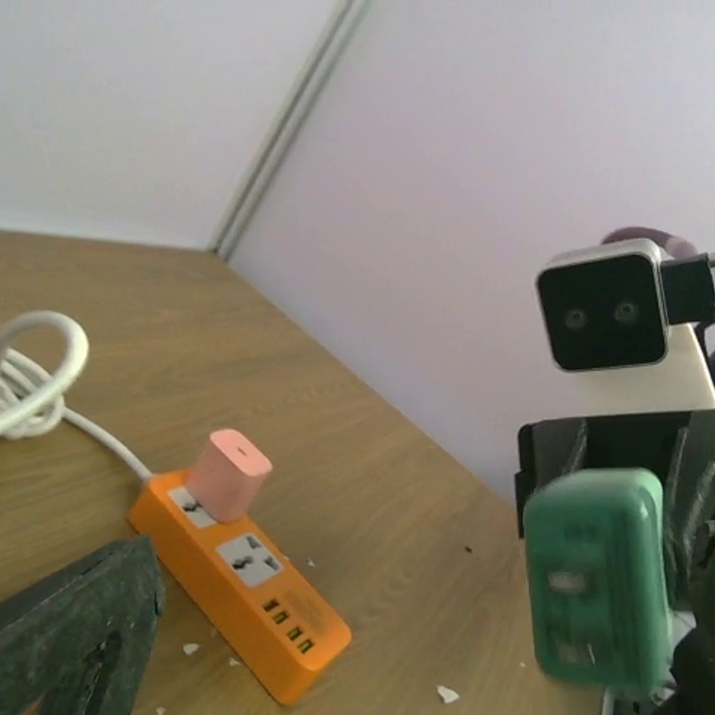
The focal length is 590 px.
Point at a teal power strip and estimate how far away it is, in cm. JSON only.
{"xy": [592, 522], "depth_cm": 12.0}
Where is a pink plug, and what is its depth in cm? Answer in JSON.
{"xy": [224, 480], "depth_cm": 36.4}
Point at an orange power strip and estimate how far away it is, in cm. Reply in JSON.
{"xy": [286, 633], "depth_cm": 33.0}
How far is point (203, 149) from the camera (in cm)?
74.2
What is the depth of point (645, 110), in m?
0.66
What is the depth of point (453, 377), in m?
0.78
